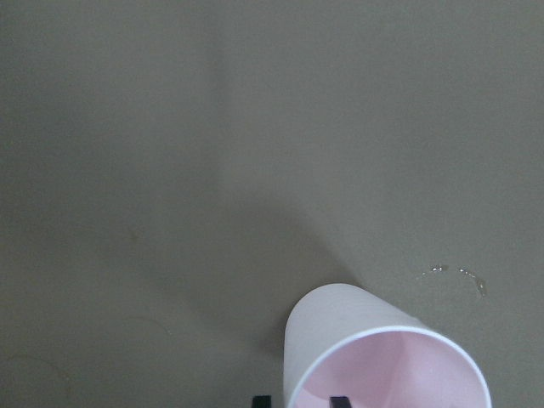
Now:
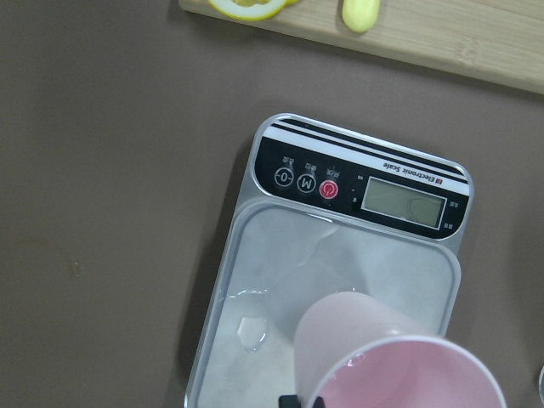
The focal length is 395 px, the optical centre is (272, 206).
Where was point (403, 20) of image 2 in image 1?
out of view
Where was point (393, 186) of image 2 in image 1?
out of view
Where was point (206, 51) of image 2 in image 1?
out of view
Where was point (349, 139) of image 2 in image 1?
out of view
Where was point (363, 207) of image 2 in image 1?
out of view
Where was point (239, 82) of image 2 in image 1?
out of view
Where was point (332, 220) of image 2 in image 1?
out of view
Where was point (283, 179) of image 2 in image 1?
out of view
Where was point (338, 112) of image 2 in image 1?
out of view
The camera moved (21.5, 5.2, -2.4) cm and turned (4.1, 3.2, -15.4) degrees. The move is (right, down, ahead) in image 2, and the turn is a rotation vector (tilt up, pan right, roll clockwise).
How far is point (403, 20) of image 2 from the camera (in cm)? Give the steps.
Same point in image 1: out of view, so can't triangulate
Depth ~ 24.9 cm
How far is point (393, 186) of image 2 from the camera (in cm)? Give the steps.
Same point in image 1: out of view, so can't triangulate
Depth ~ 25.1 cm
